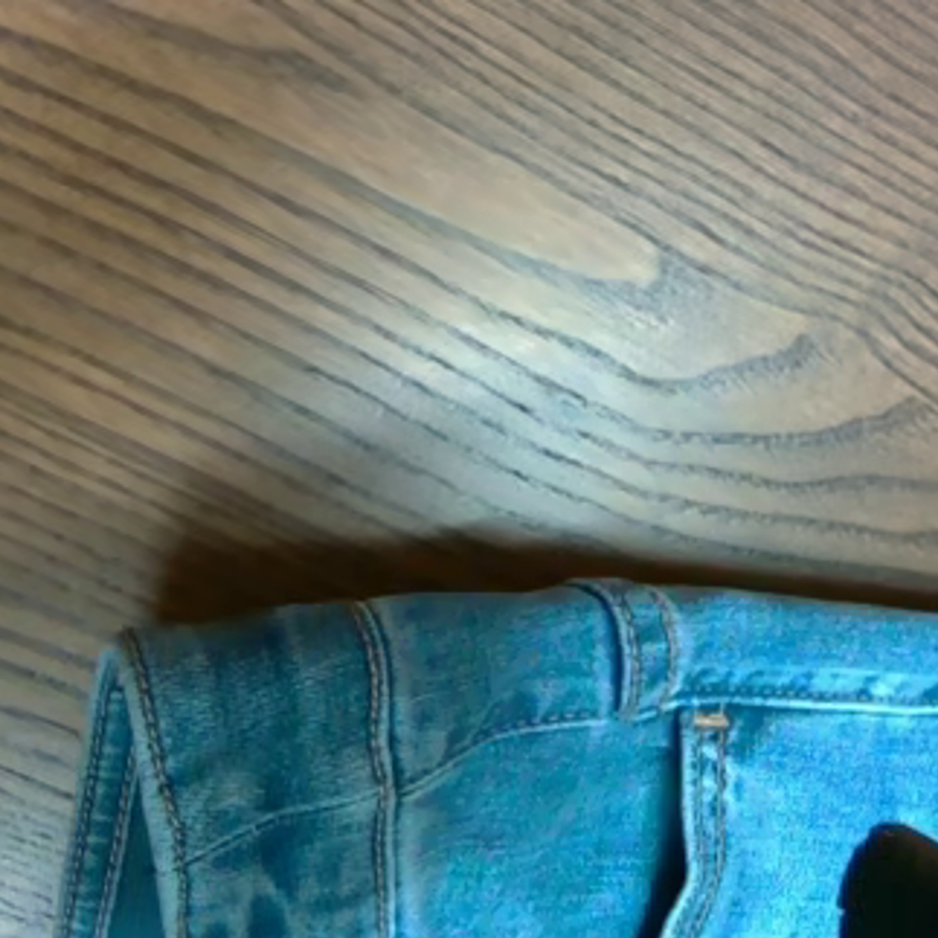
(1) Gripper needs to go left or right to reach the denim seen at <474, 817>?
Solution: right
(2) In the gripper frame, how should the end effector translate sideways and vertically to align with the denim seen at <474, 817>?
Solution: 1.4cm to the right / 5.8cm down.
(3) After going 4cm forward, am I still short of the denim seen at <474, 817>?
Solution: Yep.
